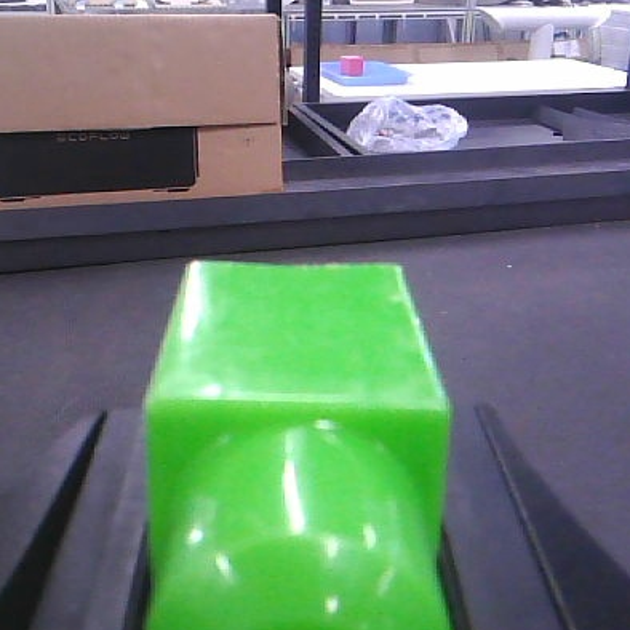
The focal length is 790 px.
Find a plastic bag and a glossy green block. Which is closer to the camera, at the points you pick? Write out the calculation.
Plastic bag: at (387, 125), depth ≈ 174.5 cm
Glossy green block: at (299, 413), depth ≈ 8.5 cm
Compare the depths: 8.5 < 174.5
Answer: glossy green block
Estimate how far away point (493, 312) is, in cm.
83.5
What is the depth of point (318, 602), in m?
0.075
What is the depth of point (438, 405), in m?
0.087
